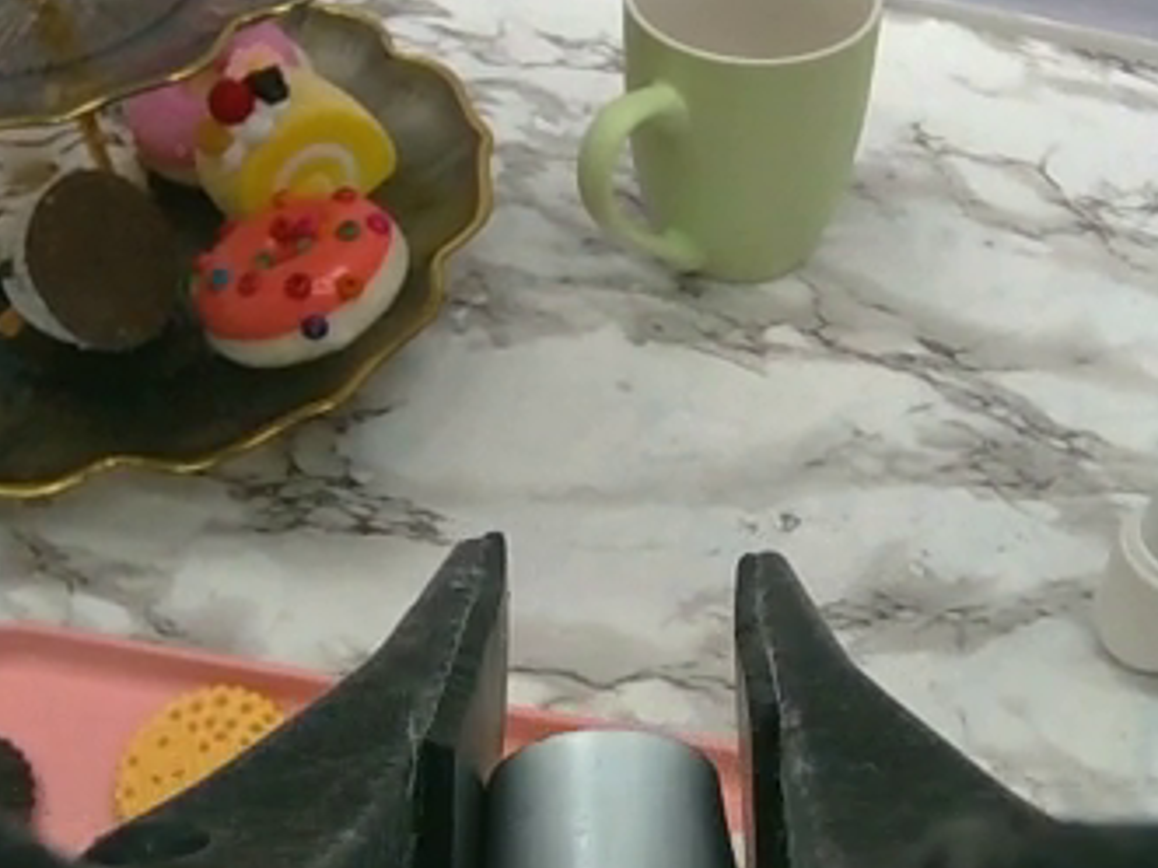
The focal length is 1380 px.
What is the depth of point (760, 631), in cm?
11.7
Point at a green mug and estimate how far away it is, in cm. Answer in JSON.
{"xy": [753, 19], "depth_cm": 46.8}
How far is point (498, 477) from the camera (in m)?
0.43
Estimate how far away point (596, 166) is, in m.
0.41
